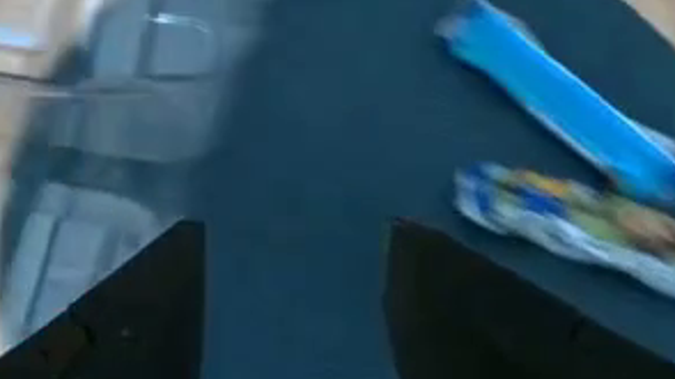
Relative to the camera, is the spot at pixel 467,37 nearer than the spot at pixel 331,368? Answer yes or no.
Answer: no
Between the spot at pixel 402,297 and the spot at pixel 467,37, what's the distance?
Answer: 32.9 cm
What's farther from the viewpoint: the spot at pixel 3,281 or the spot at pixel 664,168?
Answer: the spot at pixel 664,168
